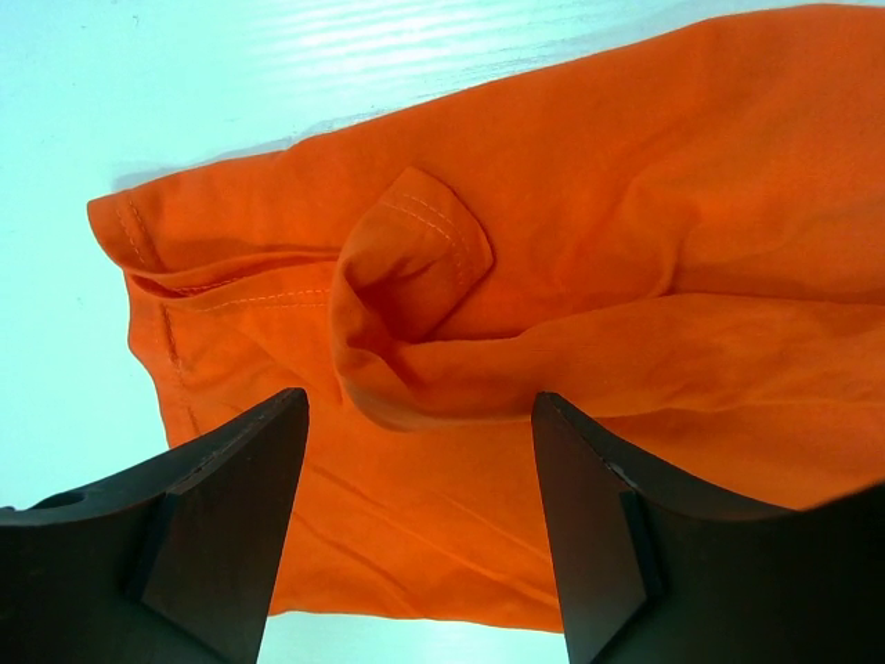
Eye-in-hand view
Would moving the gripper 4 centimetres in its pointing direction leave it still before the orange-red cloth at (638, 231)?
Yes
In which direction and by how much should the end effector translate sideways to align with the orange-red cloth, in centimeters? Round it. Don't use digits.
Right by seven centimetres
